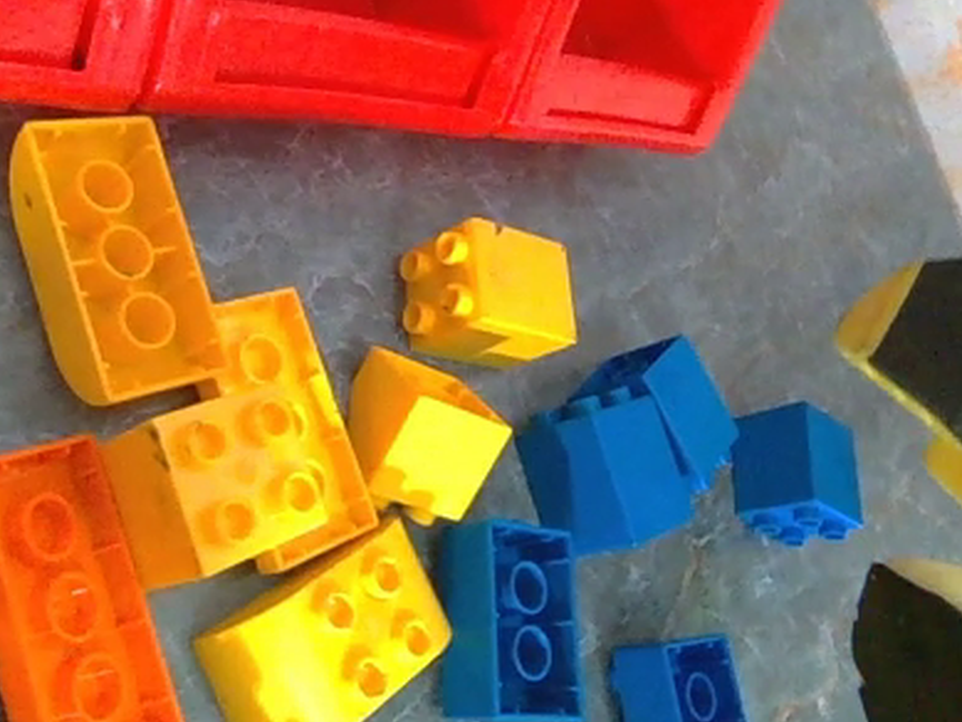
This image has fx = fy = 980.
Which way along the image's horizontal axis does the blue lego seen at (x=508, y=572) need to go to meet the yellow lego seen at (x=315, y=654)? Reply with left or right. Left.
Is the width of the yellow lego seen at (x=315, y=654) greater than 0.017 meters? True or false? True.
